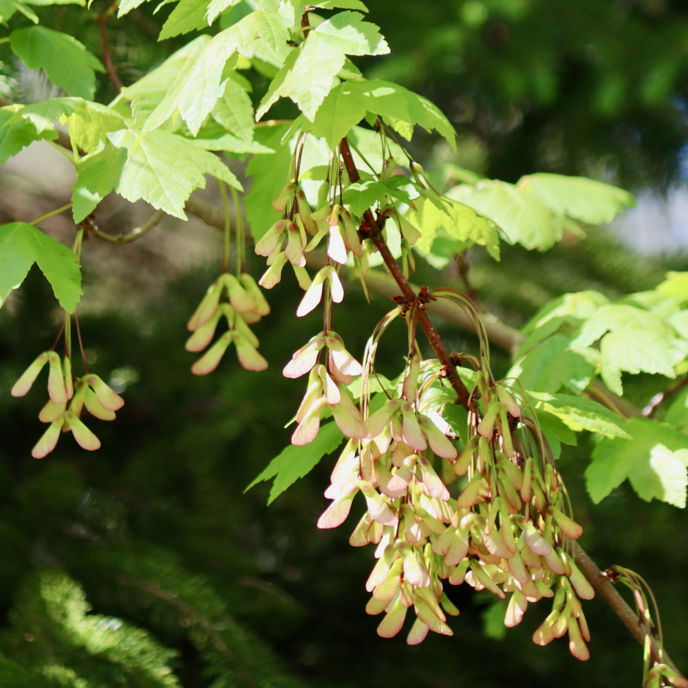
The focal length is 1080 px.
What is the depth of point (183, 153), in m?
0.393
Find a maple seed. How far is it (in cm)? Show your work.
Position in the image: (29, 375)
Opposite edges: (14, 395), (47, 351)
Span in pixels = √((47 - 14)² + (395 - 351)²) = 55 px
Real span ≈ 2.1 cm
Depth = focal length × real span / span in pixels = 1080 × 2.1 / 55 = 41.2 cm
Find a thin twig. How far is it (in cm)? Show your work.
Position in the image: (407, 286)
Opposite edges: (339, 146), (467, 406)
Span in pixels = √((467 - 339)² + (406 - 146)²) = 290 px
Real span ≈ 9.9 cm
Depth = focal length × real span / span in pixels = 1080 × 9.9 / 290 = 36.9 cm
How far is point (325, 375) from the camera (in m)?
0.339
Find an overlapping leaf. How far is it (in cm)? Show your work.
Position in the image: (377, 104)
Opposite edges: (318, 109), (446, 117)
Span in pixels = √((446 - 318)² + (117 - 109)²) = 128 px
Real span ≈ 4.2 cm
Depth = focal length × real span / span in pixels = 1080 × 4.2 / 128 = 35.4 cm
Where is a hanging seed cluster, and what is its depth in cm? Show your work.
Position in the image: (407, 455)
Opposite edges: (273, 203), (579, 658)
Span in pixels = √((579 - 273)² + (658 - 203)²) = 548 px
Real span ≈ 17.6 cm
Depth = focal length × real span / span in pixels = 1080 × 17.6 / 548 = 34.7 cm
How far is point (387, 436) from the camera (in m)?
0.340
